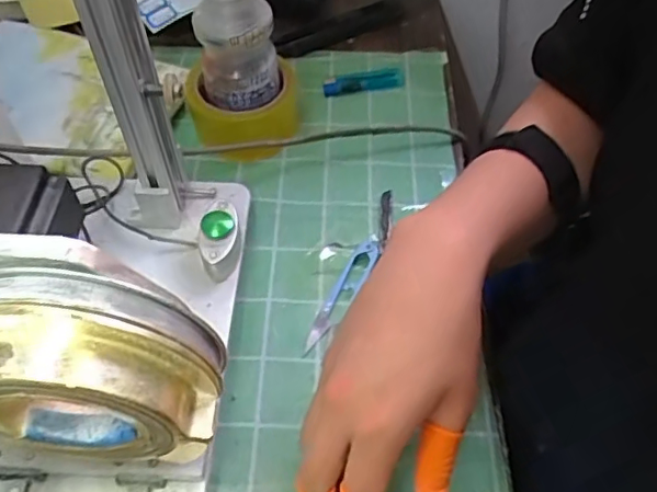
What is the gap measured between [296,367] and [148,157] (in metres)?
0.183

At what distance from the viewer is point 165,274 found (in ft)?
1.469

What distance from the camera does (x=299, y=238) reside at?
1.621 ft

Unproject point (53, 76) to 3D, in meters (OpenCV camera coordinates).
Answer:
(-0.256, -0.158, 0.564)

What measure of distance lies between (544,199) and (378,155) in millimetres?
204

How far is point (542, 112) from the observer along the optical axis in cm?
41.3

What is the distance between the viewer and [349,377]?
31.6 centimetres

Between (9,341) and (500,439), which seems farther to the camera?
(500,439)

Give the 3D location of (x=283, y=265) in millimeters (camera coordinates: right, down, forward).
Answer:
(-35, 16, 480)

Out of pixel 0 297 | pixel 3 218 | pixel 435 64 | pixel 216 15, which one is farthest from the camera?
pixel 435 64

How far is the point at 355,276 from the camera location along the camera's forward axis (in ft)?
1.537

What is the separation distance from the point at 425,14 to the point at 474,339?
18.10 inches

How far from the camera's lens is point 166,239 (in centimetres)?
46.6

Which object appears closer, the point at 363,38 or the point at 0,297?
the point at 0,297

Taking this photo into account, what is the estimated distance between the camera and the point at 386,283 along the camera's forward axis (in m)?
0.322

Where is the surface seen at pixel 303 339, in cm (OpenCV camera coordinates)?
(-1.8, 6.8, 44.3)

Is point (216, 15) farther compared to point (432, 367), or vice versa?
point (216, 15)

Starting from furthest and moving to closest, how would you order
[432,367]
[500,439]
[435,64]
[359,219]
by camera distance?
1. [435,64]
2. [359,219]
3. [500,439]
4. [432,367]

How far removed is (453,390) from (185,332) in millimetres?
142

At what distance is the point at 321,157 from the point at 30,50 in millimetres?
297

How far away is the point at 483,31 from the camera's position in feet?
2.354

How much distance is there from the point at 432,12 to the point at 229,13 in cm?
28.8

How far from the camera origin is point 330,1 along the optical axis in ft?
2.166
